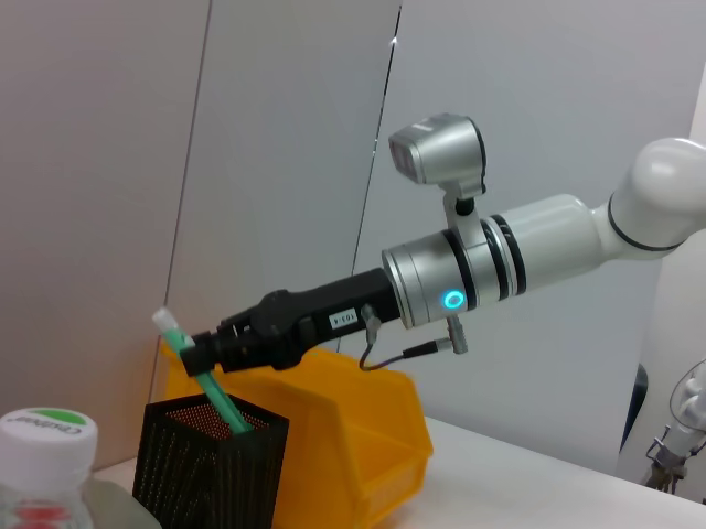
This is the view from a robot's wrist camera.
Query: Guess how far the surface at (330, 212) is from the lens. (Unit: m)
Result: That's 0.896 metres.
Query: is the holder @ (210, 463) further away than 0.2 metres from cam
Result: yes
Query: Looking at this photo, what's the depth of the surface at (418, 444) in m?
Result: About 0.610 metres.
Query: Check if the knife @ (214, 390) is closer to camera than the surface at (383, 465).
Result: yes
Query: Taking depth into account, what's the distance between the surface at (696, 436) and the holder @ (210, 463) in m?
Result: Close to 1.819 metres.
Query: How far is the surface at (696, 436) from me, looking through this camera in m?
Result: Close to 1.865 metres.
Query: In three-dimensional space, how far apart are the knife @ (214, 390) and the surface at (182, 431) in m?
Result: Roughly 0.038 metres in a straight line.
Query: Please report the distance between the lens and the surface at (146, 222). (Unit: m)
Result: Approximately 0.578 metres.
